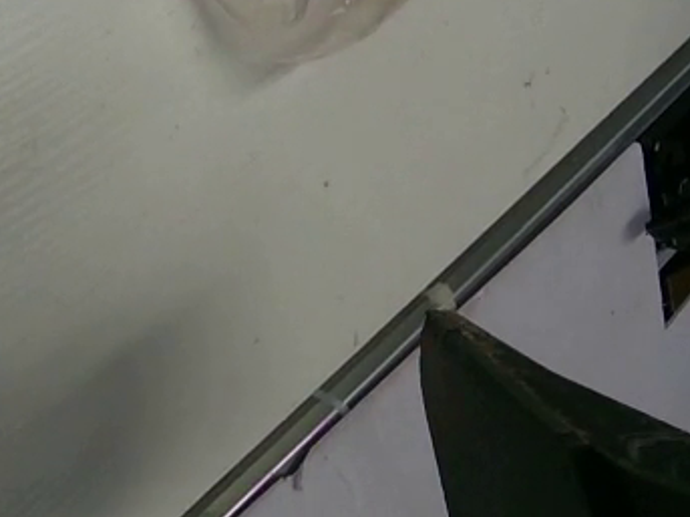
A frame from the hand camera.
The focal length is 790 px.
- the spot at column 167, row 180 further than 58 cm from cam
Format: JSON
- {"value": false}
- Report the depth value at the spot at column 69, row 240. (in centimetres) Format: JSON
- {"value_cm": 22.5}
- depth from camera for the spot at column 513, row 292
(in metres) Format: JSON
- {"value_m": 0.360}
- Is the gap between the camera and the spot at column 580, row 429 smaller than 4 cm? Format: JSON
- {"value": false}
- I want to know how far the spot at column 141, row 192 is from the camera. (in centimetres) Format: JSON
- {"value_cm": 23.7}
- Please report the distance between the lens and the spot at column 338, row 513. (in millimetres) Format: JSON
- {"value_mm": 322}
